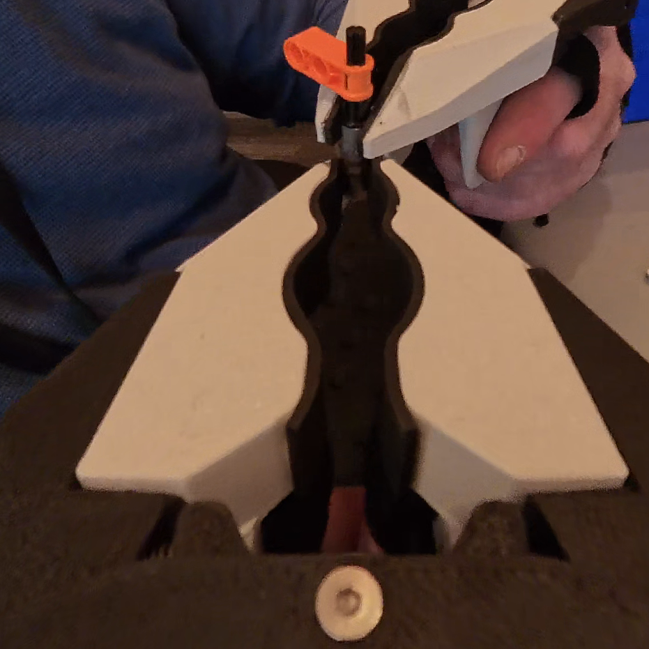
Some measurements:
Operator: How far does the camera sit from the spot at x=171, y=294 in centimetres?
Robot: Approx. 9.1 cm.
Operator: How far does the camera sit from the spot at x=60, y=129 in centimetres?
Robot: Approx. 26.0 cm.
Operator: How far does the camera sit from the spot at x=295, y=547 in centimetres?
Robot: Approx. 22.2 cm.
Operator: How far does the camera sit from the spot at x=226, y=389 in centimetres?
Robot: Approx. 7.7 cm.
